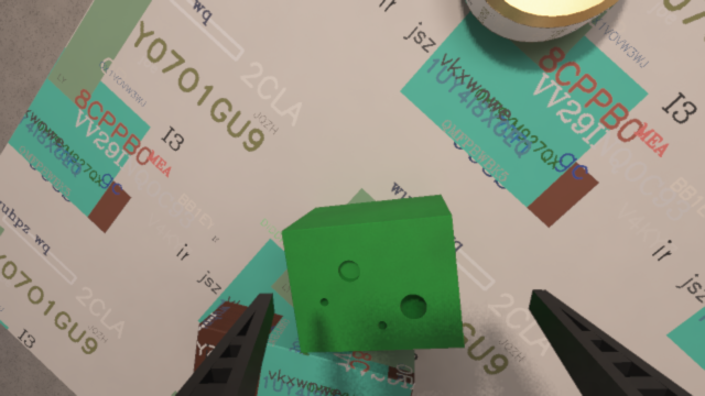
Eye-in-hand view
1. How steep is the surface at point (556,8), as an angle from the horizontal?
about 0 deg
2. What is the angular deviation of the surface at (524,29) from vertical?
about 1 deg
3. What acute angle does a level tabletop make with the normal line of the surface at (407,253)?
about 90 deg
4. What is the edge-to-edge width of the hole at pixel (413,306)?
about 1.3 cm
